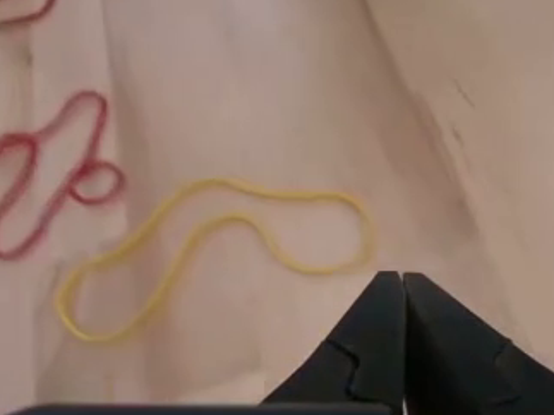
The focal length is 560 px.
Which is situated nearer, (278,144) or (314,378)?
(314,378)

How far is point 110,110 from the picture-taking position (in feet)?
0.965

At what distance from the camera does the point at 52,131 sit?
0.987ft

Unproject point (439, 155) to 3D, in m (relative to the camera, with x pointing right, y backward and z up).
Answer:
(0.068, -0.222, 0.022)

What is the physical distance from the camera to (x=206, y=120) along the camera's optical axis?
0.271 m

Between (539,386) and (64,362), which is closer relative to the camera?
(539,386)

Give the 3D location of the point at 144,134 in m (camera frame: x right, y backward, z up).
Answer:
(-0.062, -0.279, 0.035)

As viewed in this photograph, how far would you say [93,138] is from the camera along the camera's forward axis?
0.947 feet

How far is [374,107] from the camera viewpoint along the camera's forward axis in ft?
0.799

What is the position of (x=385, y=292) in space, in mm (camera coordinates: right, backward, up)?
(18, -92, -14)

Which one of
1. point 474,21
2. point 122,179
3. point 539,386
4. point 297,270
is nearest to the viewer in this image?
point 539,386

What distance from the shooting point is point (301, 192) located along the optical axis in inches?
9.24

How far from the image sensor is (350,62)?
0.259 m

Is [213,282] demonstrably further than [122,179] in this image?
No

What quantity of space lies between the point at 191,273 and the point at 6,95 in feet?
0.552

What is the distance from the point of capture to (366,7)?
0.271 meters

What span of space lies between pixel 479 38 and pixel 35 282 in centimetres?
22.6

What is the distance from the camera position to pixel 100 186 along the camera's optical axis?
273mm

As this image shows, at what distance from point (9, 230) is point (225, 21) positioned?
148 mm

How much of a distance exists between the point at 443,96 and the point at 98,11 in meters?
0.211

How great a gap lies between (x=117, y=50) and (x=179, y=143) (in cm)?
8.1

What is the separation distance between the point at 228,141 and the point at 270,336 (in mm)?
95

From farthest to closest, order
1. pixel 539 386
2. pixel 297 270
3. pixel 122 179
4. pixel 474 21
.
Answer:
pixel 122 179, pixel 474 21, pixel 297 270, pixel 539 386
